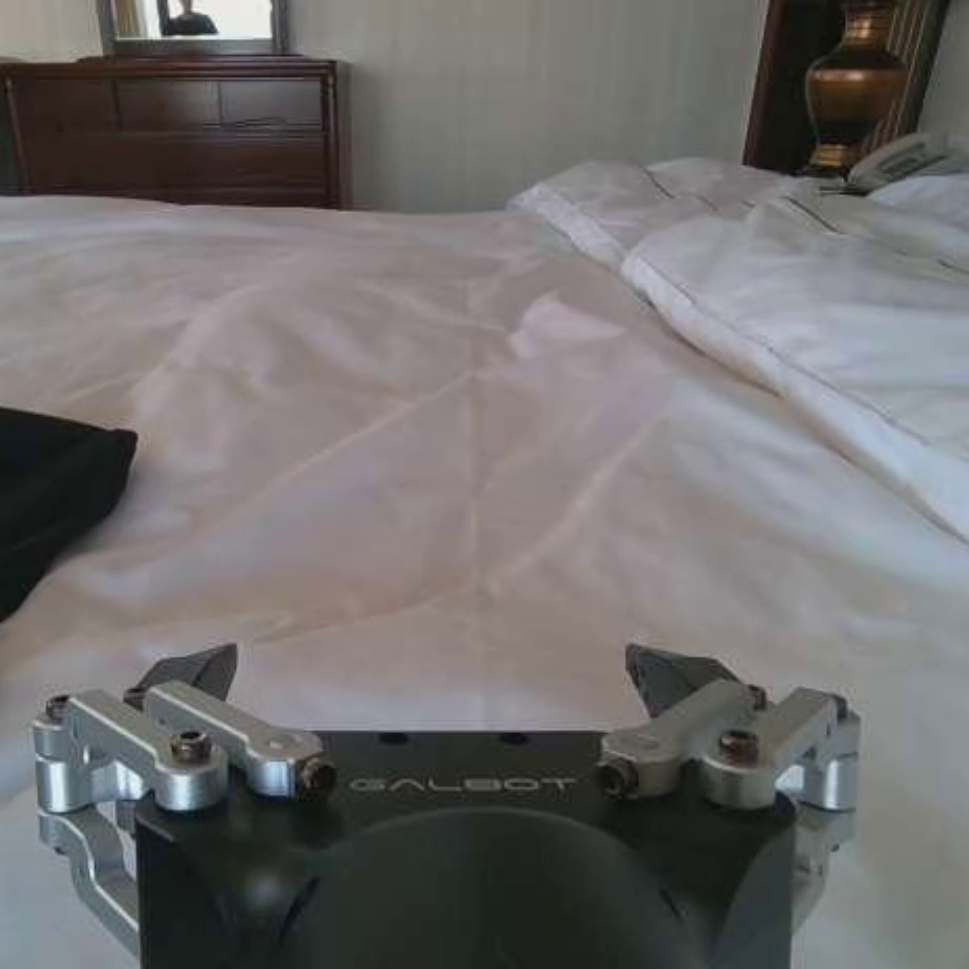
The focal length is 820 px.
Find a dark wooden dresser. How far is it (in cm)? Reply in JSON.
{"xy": [216, 130], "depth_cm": 279.7}
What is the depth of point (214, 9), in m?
3.028
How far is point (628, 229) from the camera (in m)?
1.051
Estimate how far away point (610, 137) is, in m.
3.194
